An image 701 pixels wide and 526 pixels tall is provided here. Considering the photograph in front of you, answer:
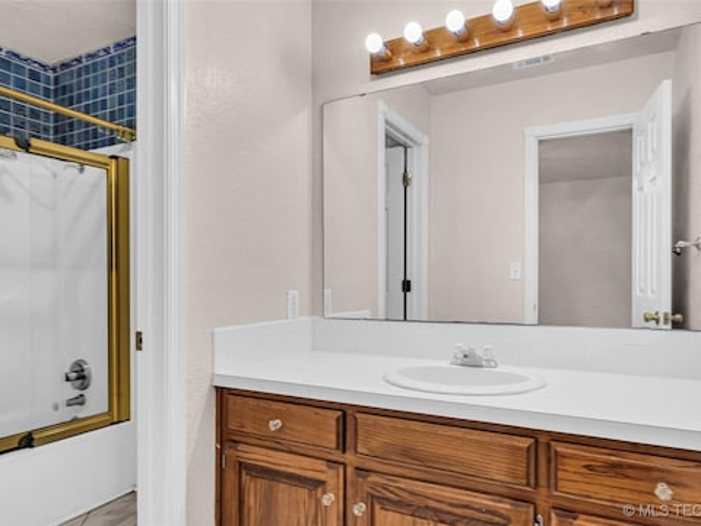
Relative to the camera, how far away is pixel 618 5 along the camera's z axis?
154 centimetres

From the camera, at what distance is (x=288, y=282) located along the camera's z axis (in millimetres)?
1966

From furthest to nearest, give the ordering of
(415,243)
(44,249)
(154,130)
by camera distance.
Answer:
(44,249) → (415,243) → (154,130)

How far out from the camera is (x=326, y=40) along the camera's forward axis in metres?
2.10

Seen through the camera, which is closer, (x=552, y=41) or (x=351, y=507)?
(x=351, y=507)

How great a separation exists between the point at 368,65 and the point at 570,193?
964 mm

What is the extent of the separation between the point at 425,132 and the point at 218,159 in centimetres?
79

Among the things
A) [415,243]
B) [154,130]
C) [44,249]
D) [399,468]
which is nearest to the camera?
[399,468]

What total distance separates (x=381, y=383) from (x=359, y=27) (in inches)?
57.5

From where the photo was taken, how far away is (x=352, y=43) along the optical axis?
204 centimetres

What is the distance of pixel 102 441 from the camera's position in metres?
2.42

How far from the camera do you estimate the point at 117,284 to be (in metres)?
2.61

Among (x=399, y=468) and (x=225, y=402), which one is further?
(x=225, y=402)

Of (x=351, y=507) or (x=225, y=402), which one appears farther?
(x=225, y=402)

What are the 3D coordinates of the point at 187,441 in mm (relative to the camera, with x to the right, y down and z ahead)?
(-501, 554, 1549)

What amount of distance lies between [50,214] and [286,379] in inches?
67.0

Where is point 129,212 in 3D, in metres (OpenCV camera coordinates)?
(-1.16, -0.27, 2.66)

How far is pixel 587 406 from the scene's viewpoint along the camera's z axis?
3.66ft

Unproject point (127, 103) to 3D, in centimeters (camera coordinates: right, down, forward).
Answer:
(-122, -88, 277)

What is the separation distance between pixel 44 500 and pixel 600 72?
2.72m

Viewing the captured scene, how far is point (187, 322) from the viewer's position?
1527mm

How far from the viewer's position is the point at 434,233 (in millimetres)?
1892

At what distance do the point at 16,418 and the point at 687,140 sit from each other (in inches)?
114
